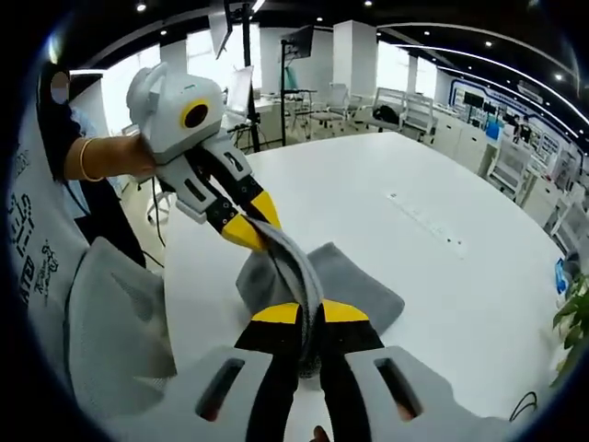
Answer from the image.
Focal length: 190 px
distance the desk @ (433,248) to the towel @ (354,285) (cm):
20.9
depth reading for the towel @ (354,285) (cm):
29.3
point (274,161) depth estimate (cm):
67.3
